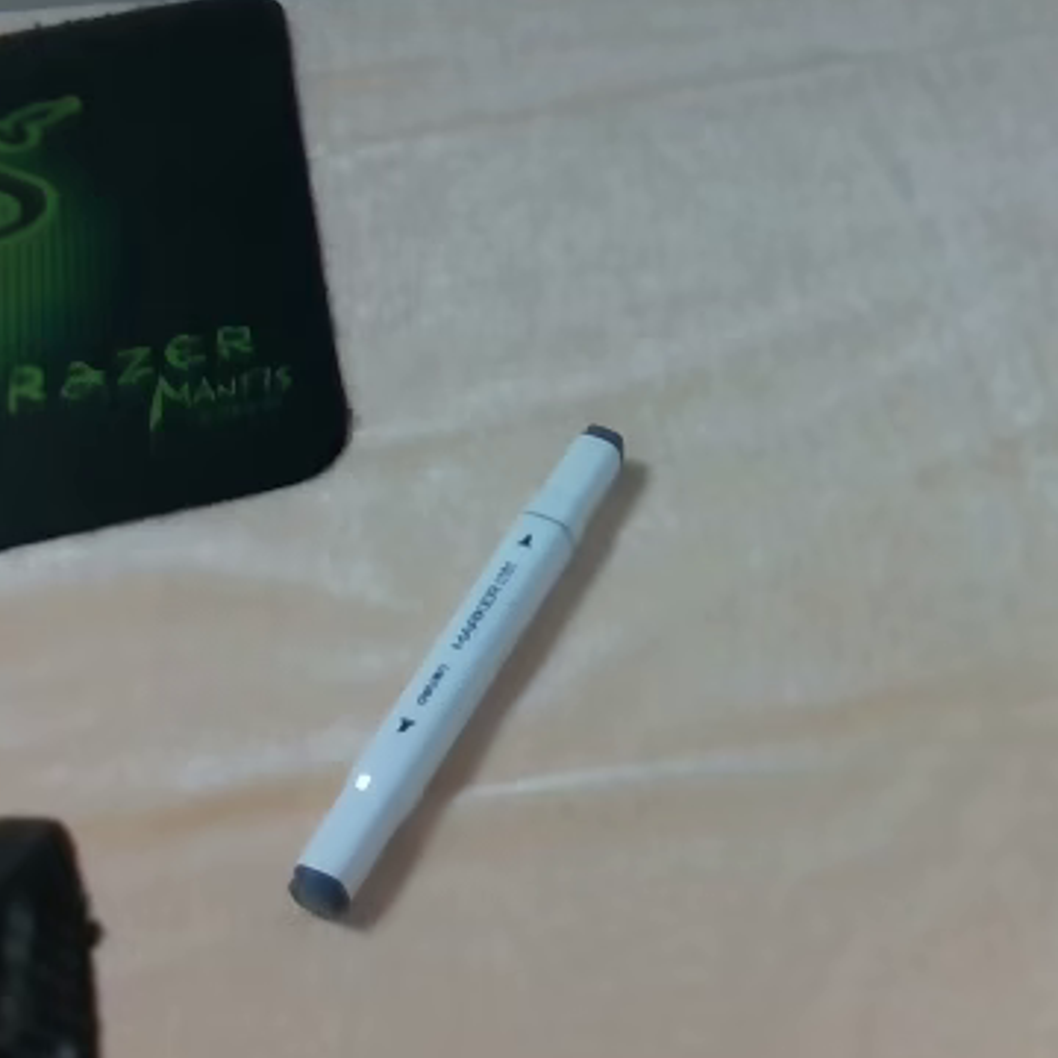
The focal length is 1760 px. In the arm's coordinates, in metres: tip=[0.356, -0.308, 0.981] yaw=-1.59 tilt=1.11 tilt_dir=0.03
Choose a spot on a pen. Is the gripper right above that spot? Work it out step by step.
Pen: at (389, 780)
Where the gripper would land: below the image
Offset right in the image ≈ -0.095 m
Offset up in the image ≈ 0.161 m
Image right, in the arm's axes = (cos(yaw), sin(yaw)) = (cos(-1.59), sin(-1.59)) = (-0.019, -1.000)
Image up, in the arm's axes = (-sin(yaw), cos(yaw)) = (1.000, -0.019)
Move = offset right × image right + offset up × image up = -0.095 × (-0.019, -1.000) + 0.161 × (1.000, -0.019) = (0.163, 0.092) m
New position = tip + move = (0.356, -0.308) + (0.163, 0.092) = (0.519, -0.216) m
Distance to move = √(0.163² + 0.092²) = 0.187 m
Lined up (within 0.02 m)? 0.187 ≥ 0.02, so no
